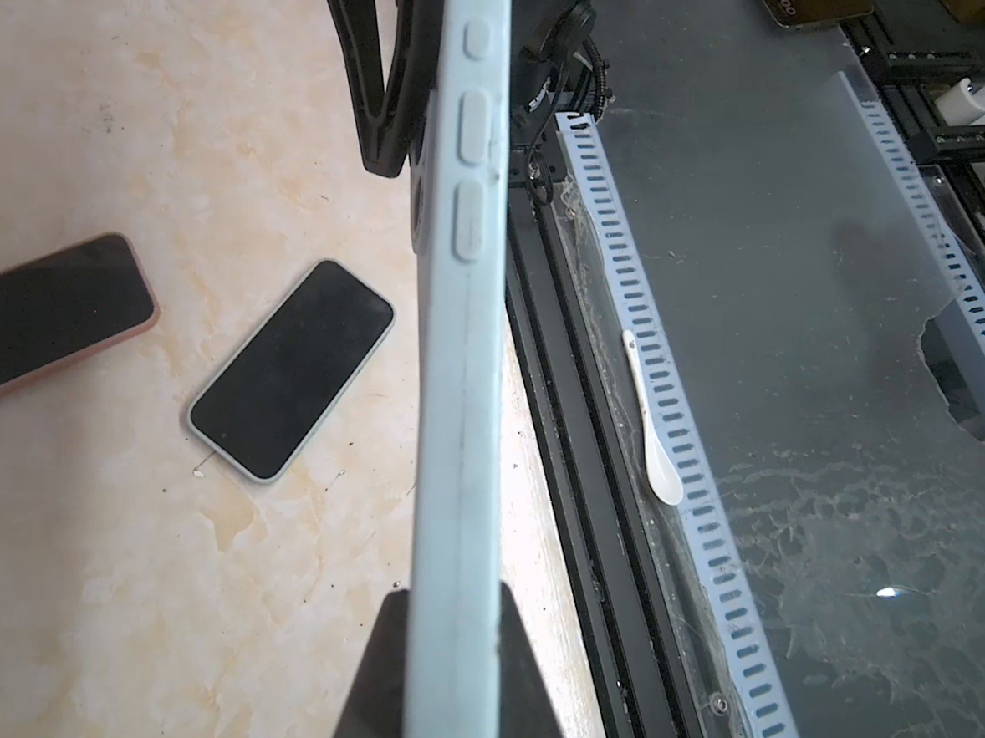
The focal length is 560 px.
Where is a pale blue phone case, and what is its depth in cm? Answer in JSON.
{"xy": [462, 345], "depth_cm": 7.3}
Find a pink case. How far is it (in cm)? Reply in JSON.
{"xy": [15, 328], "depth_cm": 36.2}
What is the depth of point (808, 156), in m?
0.581
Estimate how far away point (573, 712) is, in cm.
35.6
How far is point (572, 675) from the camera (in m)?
0.364
